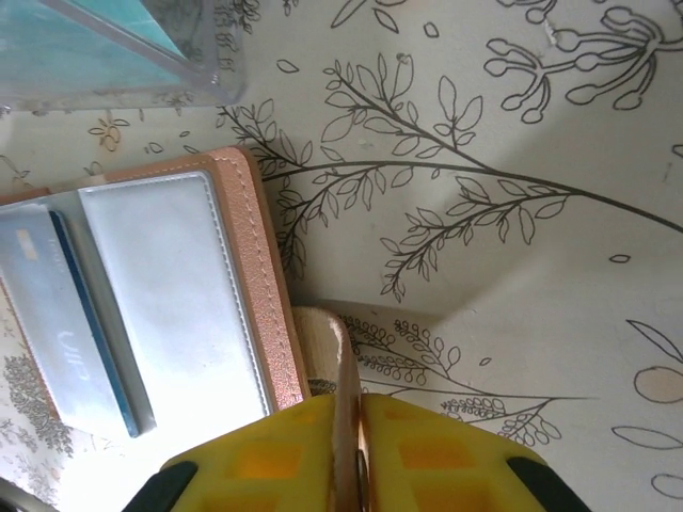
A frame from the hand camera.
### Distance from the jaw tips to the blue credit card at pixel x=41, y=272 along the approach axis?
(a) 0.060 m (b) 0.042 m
a

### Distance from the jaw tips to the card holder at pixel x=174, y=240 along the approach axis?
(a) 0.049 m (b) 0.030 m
b

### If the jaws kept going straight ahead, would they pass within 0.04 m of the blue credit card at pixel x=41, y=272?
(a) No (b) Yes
a

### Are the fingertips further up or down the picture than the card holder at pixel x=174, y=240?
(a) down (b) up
a

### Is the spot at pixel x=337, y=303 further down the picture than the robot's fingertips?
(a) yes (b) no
b

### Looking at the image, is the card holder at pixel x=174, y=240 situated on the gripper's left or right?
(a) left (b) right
a

